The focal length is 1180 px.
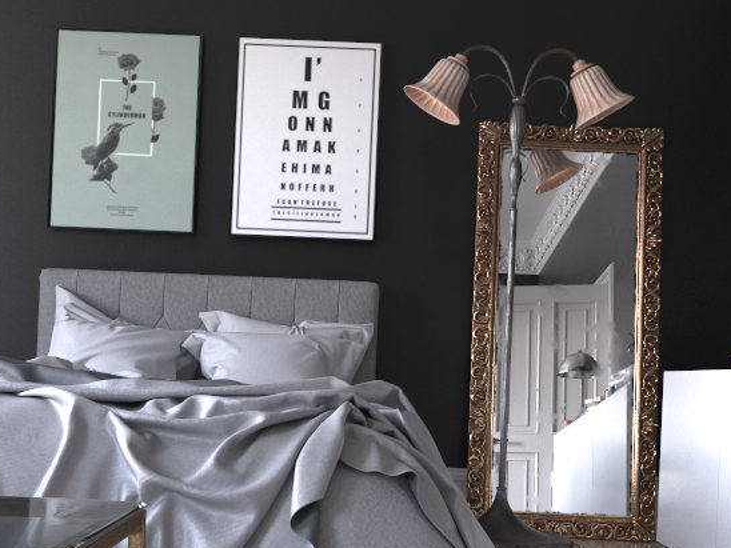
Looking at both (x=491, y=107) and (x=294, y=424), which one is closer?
(x=294, y=424)

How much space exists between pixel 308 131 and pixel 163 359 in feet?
5.01

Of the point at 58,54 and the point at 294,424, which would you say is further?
the point at 58,54

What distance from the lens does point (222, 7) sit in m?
6.53

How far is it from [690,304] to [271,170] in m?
2.36

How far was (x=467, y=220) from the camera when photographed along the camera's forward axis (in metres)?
6.44

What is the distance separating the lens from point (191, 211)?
6.37 metres

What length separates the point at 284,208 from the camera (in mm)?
6382

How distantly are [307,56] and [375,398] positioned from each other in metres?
2.85

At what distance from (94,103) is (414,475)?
3585mm

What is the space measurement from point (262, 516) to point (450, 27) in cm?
378

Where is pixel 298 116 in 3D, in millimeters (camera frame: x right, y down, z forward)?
(-361, -836, 6428)

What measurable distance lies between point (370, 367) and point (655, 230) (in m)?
1.69

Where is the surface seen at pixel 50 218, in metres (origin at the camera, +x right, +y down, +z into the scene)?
(-1.69, -0.30, 6.35)

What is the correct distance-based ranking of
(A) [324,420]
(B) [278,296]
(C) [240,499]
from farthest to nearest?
1. (B) [278,296]
2. (A) [324,420]
3. (C) [240,499]

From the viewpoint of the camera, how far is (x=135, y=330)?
5.80m

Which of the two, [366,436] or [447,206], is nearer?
[366,436]

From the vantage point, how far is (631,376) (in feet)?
20.5

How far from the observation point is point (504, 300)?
20.7ft

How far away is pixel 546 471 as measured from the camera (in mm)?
6139

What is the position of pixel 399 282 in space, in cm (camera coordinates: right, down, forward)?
(18, 5, 640)

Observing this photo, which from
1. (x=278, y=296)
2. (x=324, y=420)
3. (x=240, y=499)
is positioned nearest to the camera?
(x=240, y=499)

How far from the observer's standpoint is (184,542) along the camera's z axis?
343 cm
